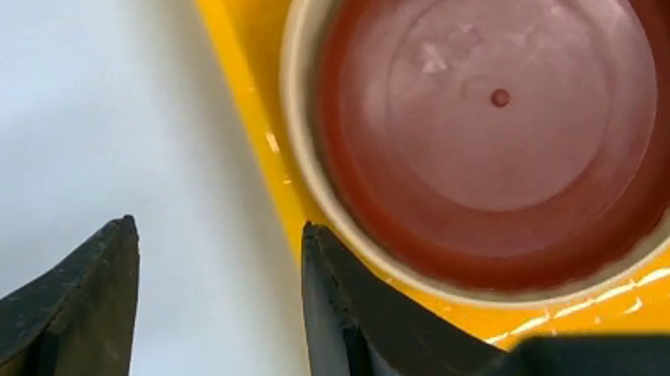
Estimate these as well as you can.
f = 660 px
The straight-line distance between the gripper tips and the dark red plate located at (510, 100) is 19.5 centimetres.
